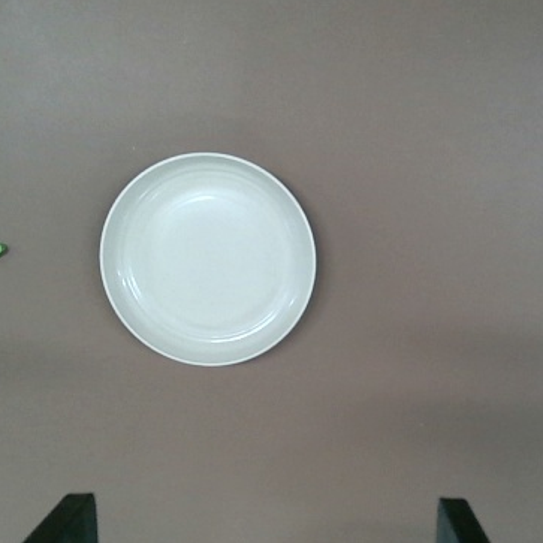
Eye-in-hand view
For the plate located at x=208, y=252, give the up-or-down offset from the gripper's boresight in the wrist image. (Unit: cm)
up by 6.0

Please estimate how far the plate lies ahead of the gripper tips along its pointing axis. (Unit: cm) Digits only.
39.9

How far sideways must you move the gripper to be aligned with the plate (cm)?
left by 8.2

